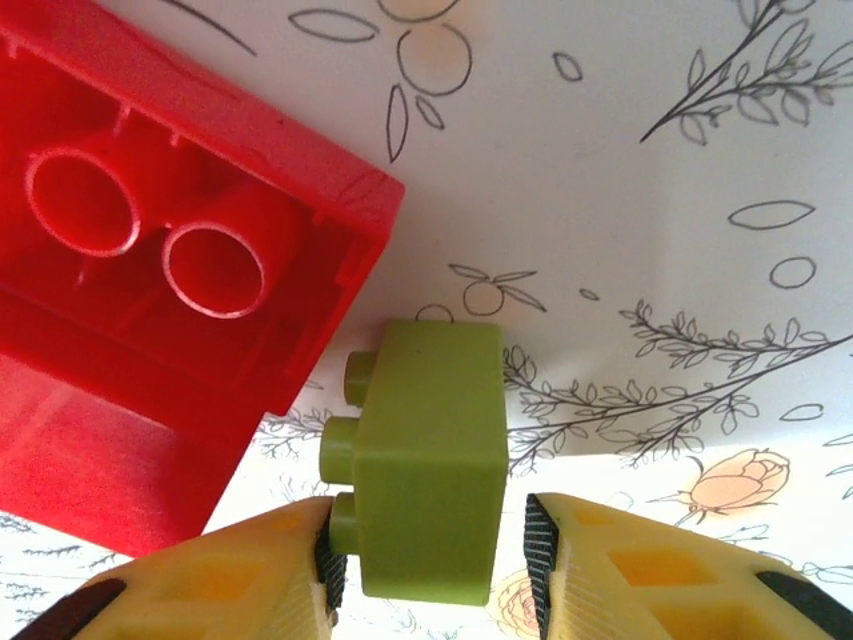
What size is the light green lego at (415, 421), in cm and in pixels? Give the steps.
Real size ≈ 4.2 cm
Edge pixels: (406, 599), (421, 321)
Apparent size = √((421 - 406)² + (599 - 321)²) = 278 px
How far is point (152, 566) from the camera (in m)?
0.07
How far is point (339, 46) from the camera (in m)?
0.07
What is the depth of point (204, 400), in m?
0.07
